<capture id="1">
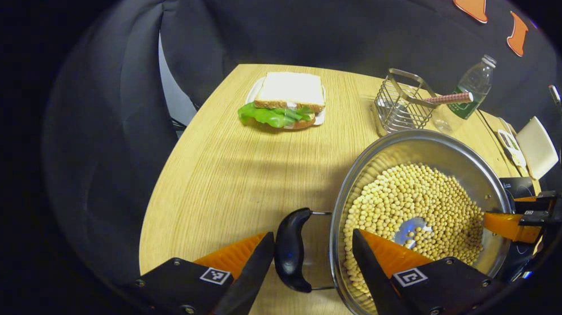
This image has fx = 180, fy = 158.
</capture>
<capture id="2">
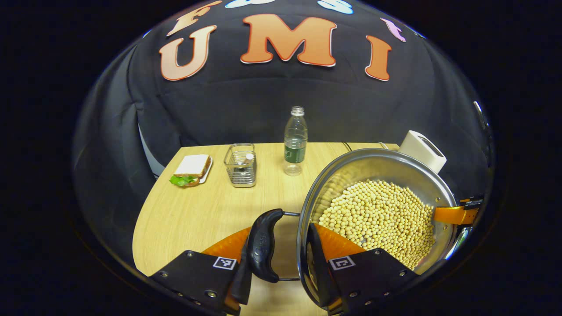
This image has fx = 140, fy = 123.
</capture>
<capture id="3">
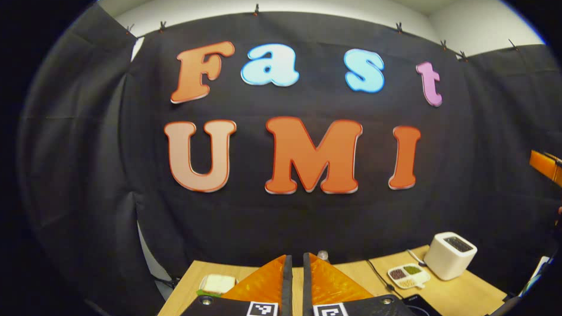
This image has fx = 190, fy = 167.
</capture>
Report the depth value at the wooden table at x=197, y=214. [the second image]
The wooden table at x=197, y=214 sits about 0.262 meters away.
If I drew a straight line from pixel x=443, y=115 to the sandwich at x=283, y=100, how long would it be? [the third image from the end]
Straight line: 0.331 meters.
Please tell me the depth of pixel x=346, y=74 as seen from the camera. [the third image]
Maybe 0.562 meters.
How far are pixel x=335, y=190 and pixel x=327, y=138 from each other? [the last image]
I get 0.223 meters.
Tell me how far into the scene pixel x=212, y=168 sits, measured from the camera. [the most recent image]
Around 0.637 meters.
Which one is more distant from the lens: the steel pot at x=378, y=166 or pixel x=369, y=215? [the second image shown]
The steel pot at x=378, y=166 is the more distant one.
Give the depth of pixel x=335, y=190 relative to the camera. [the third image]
It's about 0.665 meters away.
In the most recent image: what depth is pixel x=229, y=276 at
I'd estimate 0.550 meters.
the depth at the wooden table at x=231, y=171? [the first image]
Somewhere near 0.235 meters.
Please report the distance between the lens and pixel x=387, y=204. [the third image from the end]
Around 0.187 meters.
